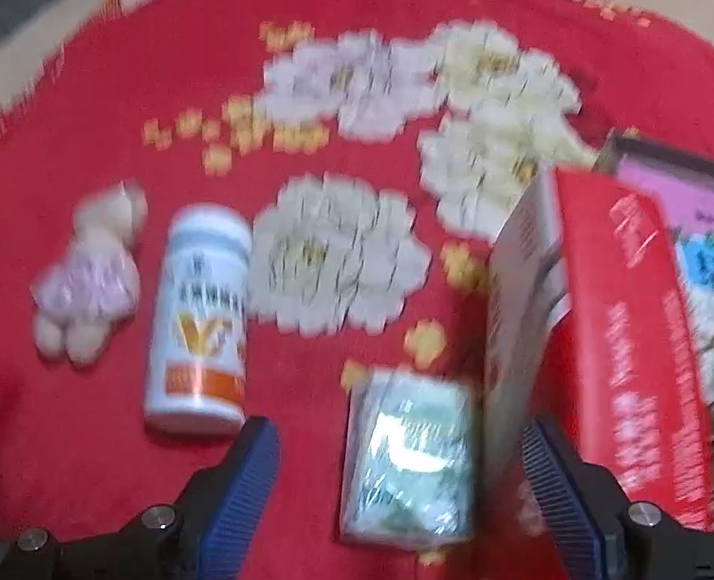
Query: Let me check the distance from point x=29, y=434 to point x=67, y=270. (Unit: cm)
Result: Approximately 9.6 cm.
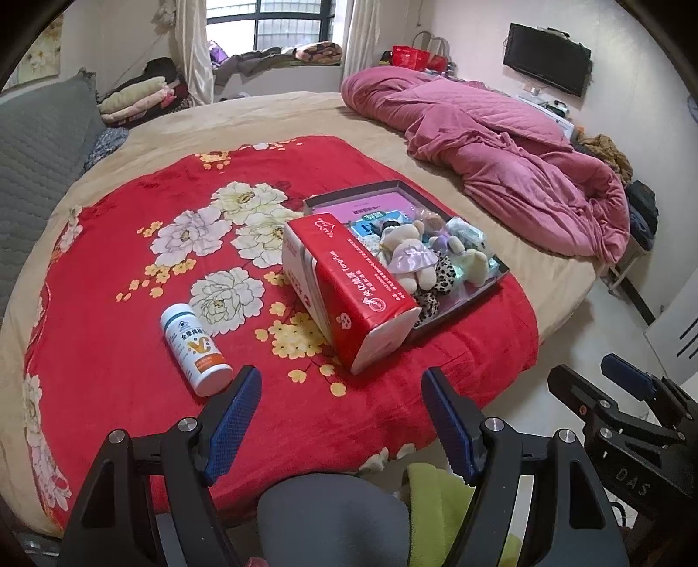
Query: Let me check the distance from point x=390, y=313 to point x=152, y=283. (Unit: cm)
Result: Approximately 35.6 cm.
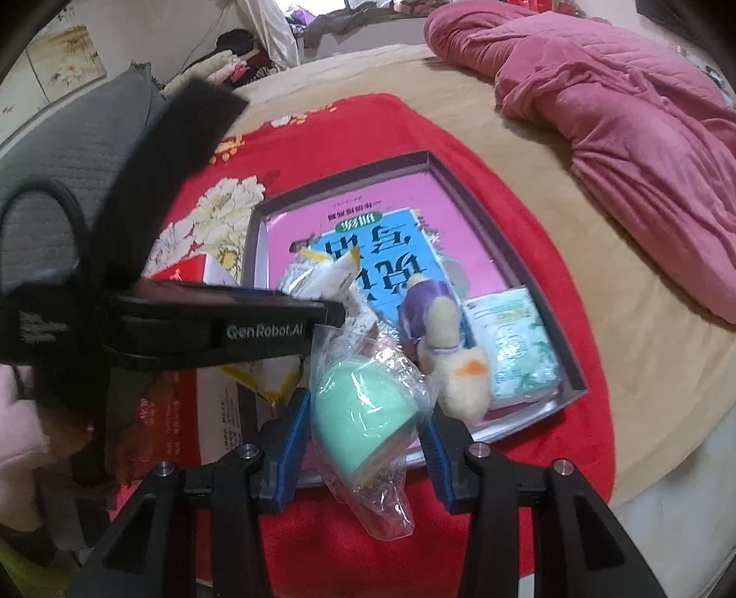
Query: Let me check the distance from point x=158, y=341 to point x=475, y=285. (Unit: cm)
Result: Approximately 22.2 cm.
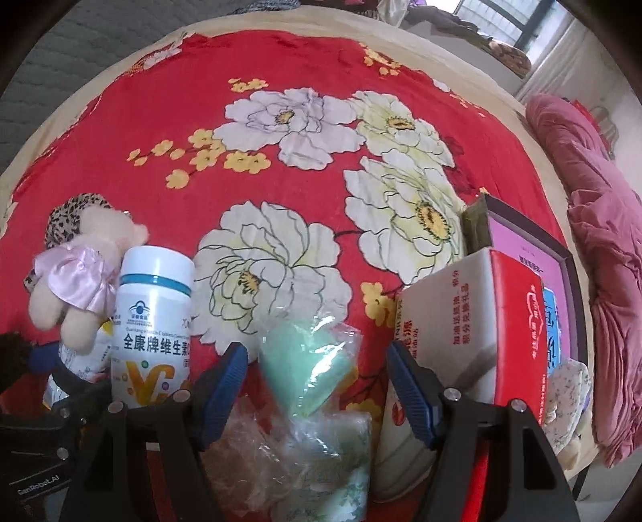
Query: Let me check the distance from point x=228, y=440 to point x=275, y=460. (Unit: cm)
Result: Approximately 2.3 cm.
